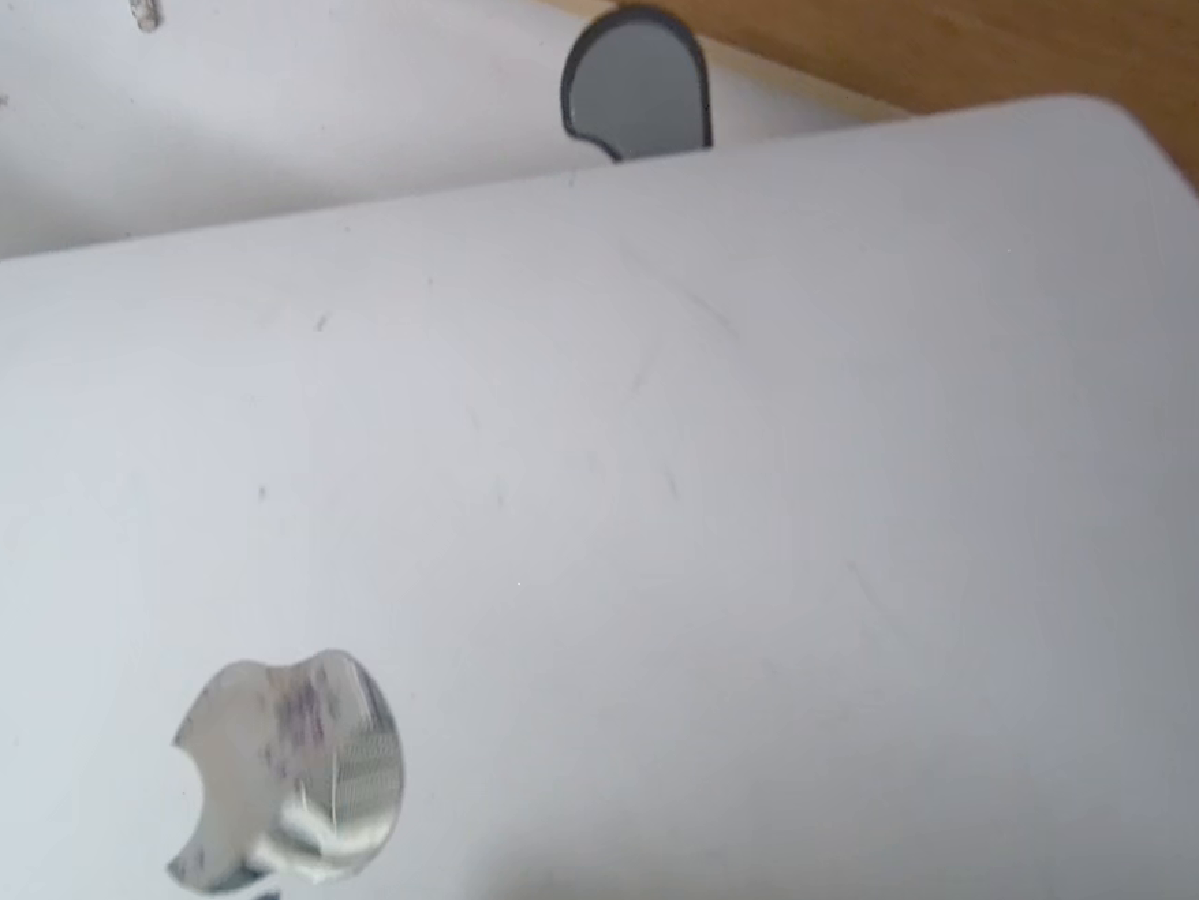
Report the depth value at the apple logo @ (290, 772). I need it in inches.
4.9
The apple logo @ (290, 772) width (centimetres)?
2.8
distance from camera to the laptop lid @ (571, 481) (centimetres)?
13.7
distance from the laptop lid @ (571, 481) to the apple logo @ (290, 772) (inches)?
2.2
